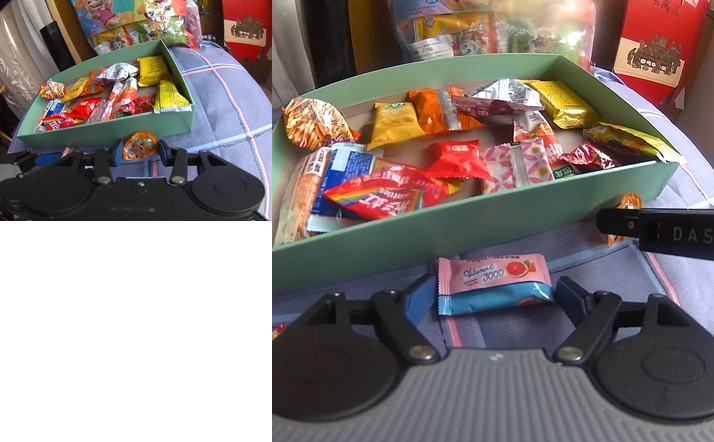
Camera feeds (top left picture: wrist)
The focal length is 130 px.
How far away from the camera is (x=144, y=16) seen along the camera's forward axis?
10.72 inches

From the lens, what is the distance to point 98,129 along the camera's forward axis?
0.512 feet

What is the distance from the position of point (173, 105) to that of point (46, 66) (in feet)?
2.122

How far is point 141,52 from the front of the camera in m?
0.307

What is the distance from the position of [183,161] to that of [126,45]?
14.02 inches

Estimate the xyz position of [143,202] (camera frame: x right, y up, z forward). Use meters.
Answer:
(0.001, -0.037, 0.042)

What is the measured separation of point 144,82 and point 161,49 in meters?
0.121

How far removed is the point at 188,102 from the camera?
0.131 meters

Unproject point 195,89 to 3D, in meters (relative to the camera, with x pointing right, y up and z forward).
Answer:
(0.103, 0.043, 0.217)

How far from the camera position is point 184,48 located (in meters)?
0.337

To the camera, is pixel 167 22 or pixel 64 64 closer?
pixel 167 22

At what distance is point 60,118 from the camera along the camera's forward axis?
0.229 metres

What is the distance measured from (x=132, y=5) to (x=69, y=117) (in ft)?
1.073

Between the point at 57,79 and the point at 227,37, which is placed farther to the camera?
the point at 227,37

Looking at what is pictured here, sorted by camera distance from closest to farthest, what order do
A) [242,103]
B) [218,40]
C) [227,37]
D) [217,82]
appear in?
1. [242,103]
2. [217,82]
3. [227,37]
4. [218,40]

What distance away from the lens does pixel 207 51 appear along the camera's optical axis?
0.312 meters

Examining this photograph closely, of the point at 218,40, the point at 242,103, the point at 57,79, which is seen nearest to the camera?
the point at 242,103

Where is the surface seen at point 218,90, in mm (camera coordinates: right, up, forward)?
(143, 41, 198)

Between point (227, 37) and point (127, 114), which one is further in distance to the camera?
point (227, 37)

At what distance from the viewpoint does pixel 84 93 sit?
0.277 metres

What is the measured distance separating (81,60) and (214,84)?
513mm

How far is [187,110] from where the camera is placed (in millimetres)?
125

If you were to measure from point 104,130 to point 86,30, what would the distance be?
344 mm
